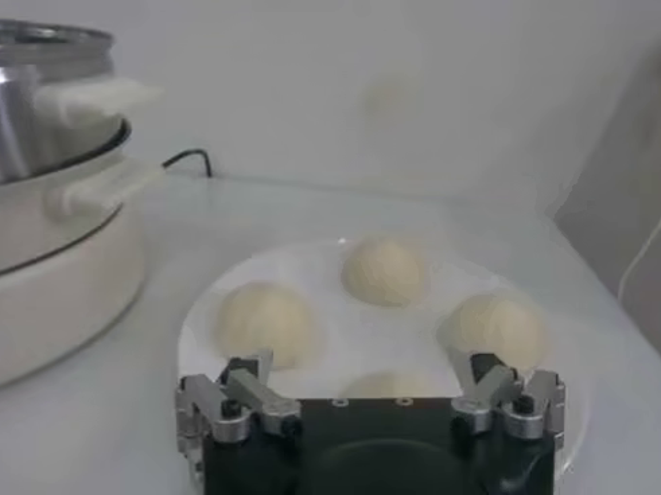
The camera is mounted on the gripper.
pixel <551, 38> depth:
22 inches
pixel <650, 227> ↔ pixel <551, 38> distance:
13 inches
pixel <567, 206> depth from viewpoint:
26 inches
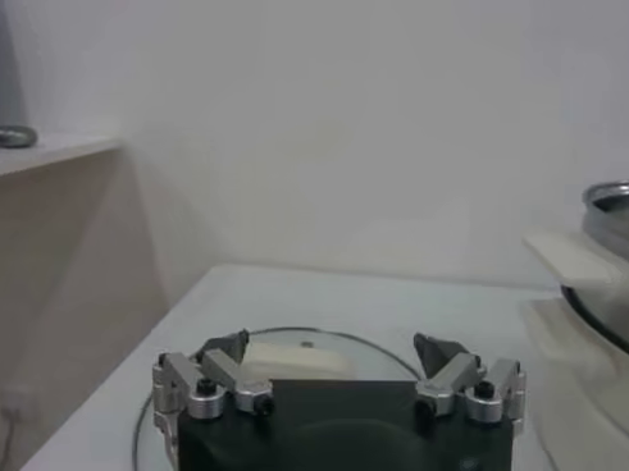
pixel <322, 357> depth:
15 inches
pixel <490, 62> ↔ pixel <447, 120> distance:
4 inches
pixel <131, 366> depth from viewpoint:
18 inches
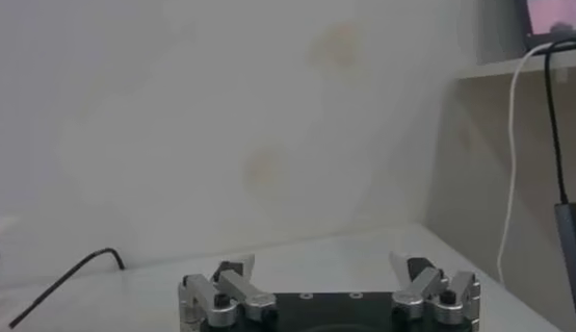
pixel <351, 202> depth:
24 inches
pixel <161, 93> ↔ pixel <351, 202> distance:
14 inches
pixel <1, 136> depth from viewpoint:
22 inches
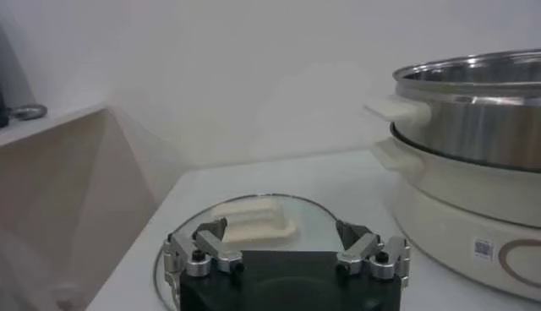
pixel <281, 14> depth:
24 inches
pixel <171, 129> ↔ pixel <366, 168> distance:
19 inches
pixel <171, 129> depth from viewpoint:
28 inches
